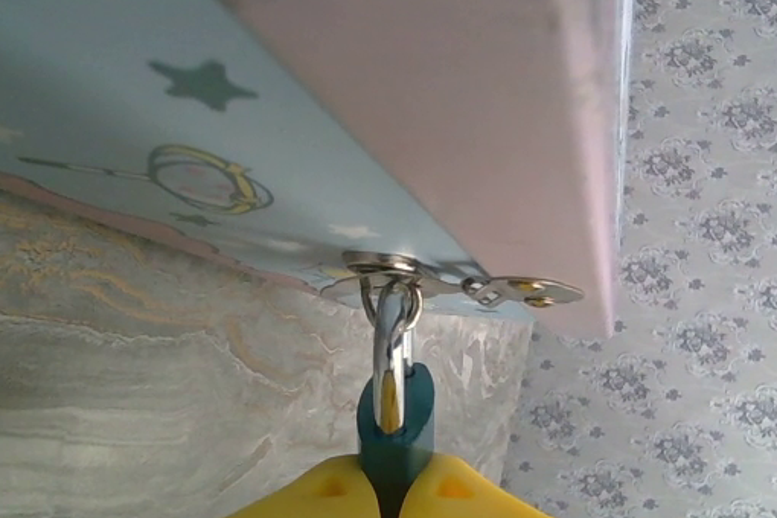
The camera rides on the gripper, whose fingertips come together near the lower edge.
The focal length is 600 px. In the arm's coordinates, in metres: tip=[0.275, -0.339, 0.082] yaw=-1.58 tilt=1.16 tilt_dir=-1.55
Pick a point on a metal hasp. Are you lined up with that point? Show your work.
Metal hasp: at (395, 274)
Spot straight below the gripper: (80, 397)
Offset right in the image ≈ 0.019 m
Offset up in the image ≈ 0.029 m
Image right, in the arm's axes = (cos(yaw), sin(yaw)) = (cos(-1.58), sin(-1.58)) = (-0.009, -1.000)
Image up, in the arm's axes = (-sin(yaw), cos(yaw)) = (1.000, -0.009)
Move = offset right × image right + offset up × image up = 0.019 × (-0.009, -1.000) + 0.029 × (1.000, -0.009) = (0.029, -0.019) m
Target = tip + move = (0.275, -0.339) + (0.029, -0.019) = (0.304, -0.358) m
Distance to move = √(0.029² + (-0.019)²) = 0.035 m
Lined up (within 0.02 m)? 0.035 ≥ 0.02, so no
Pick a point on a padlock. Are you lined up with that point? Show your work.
Padlock: at (398, 424)
Spot straight below the gripper: (80, 397)
Offset right in the image ≈ -0.001 m
Offset up in the image ≈ 0.016 m (as if seen from straight overhead; perspective puts the point's pixel below the landing spot)
Image right, in the arm's axes = (cos(yaw), sin(yaw)) = (cos(-1.58), sin(-1.58)) = (-0.009, -1.000)
Image up, in the arm's axes = (-sin(yaw), cos(yaw)) = (1.000, -0.009)
Move = offset right × image right + offset up × image up = -0.001 × (-0.009, -1.000) + 0.016 × (1.000, -0.009) = (0.016, 0.001) m
Target = tip + move = (0.275, -0.339) + (0.016, 0.001) = (0.291, -0.338) m
Distance to move = √(0.016² + 0.001²) = 0.016 m
Lined up (within 0.02 m)? 0.016 < 0.02, so yes
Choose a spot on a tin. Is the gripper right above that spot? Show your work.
Tin: at (387, 44)
Spot straight below the gripper: (80, 397)
Offset right in the image ≈ -0.021 m (as if seen from straight overhead; perspective puts the point's pixel right of the landing spot)
Offset up in the image ≈ 0.067 m
Image right, in the arm's axes = (cos(yaw), sin(yaw)) = (cos(-1.58), sin(-1.58)) = (-0.009, -1.000)
Image up, in the arm's axes = (-sin(yaw), cos(yaw)) = (1.000, -0.009)
Move = offset right × image right + offset up × image up = -0.021 × (-0.009, -1.000) + 0.067 × (1.000, -0.009) = (0.067, 0.020) m
Target = tip + move = (0.275, -0.339) + (0.067, 0.020) = (0.342, -0.319) m
Distance to move = √(0.067² + 0.020²) = 0.070 m
Lined up (within 0.02 m)? 0.070 ≥ 0.02, so no
